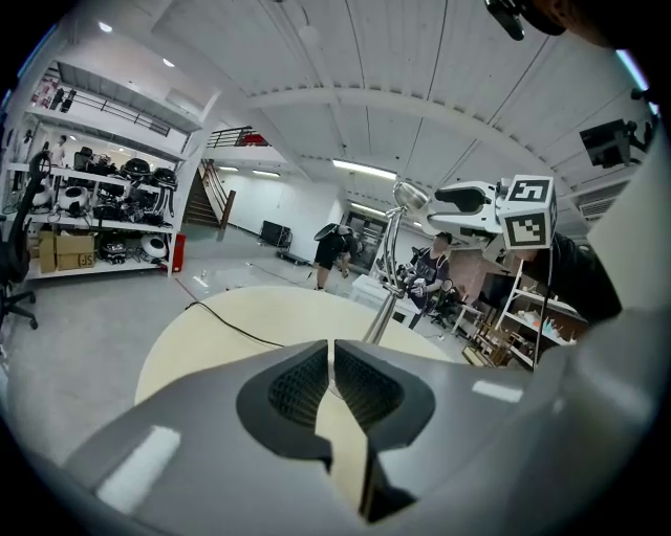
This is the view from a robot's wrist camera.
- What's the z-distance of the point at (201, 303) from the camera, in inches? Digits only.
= 15.1
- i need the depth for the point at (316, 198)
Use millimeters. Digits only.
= 4835
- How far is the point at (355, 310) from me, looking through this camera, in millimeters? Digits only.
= 828
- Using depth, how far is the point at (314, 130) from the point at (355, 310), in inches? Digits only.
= 130.6
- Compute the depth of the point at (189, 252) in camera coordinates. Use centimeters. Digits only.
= 225.2
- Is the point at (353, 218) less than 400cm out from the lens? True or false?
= false
